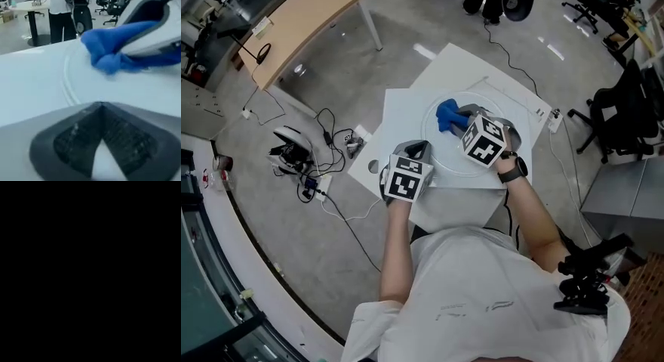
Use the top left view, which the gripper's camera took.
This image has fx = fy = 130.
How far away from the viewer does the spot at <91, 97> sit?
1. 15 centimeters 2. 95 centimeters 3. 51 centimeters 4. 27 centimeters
1
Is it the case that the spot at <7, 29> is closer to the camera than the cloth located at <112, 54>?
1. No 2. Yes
1
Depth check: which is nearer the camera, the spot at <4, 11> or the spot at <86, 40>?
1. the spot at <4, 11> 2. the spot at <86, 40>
2
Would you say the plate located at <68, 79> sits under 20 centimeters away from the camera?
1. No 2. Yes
2
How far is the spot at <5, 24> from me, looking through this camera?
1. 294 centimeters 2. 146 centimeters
1
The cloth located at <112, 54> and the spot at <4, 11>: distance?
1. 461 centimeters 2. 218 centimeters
1
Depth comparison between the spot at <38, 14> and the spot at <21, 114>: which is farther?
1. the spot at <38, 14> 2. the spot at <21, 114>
1
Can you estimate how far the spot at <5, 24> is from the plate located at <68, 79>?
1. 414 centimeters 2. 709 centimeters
1
